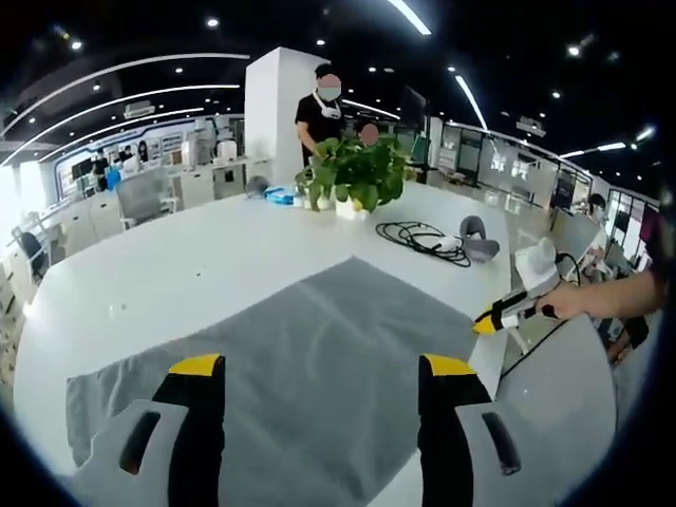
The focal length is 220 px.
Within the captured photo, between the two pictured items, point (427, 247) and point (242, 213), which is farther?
point (242, 213)

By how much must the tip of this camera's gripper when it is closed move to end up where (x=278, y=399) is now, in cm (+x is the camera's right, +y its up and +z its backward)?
(-6.0, -12.4, -10.2)

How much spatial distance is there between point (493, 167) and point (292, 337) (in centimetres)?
633.6

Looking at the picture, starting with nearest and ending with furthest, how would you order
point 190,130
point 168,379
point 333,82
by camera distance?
point 168,379 → point 333,82 → point 190,130

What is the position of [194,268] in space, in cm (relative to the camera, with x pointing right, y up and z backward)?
(-32.2, -3.0, -46.6)

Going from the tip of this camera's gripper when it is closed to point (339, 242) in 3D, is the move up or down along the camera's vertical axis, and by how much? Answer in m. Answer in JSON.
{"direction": "up", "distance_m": 0.088}

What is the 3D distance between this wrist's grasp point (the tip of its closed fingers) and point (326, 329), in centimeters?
22.4

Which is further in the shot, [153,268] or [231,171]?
[231,171]

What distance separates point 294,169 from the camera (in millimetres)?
3247

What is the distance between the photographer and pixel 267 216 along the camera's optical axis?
782 mm

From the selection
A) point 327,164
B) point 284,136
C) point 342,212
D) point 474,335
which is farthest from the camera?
point 284,136

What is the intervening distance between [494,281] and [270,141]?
3337 mm

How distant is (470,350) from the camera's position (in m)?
0.294

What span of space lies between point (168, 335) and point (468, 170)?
6.527 m

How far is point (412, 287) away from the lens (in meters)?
0.443

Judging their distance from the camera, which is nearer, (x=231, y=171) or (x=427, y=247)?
(x=427, y=247)

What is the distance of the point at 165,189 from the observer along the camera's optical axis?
190.4cm

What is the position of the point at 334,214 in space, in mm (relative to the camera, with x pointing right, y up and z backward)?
(16, 150, -811)

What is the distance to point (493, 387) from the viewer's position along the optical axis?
0.227m

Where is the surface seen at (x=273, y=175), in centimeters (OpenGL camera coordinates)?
(-84.9, 120.0, -313.1)

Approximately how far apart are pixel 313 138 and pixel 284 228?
109.4 cm

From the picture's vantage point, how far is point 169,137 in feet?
14.061

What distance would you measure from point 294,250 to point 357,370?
0.357m

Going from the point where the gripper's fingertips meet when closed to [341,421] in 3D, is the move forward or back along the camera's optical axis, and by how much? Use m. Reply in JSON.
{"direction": "forward", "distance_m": 0.081}

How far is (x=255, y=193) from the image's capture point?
99.3 centimetres

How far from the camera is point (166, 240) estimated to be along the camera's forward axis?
593 millimetres

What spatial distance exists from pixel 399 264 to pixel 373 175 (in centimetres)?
28.2
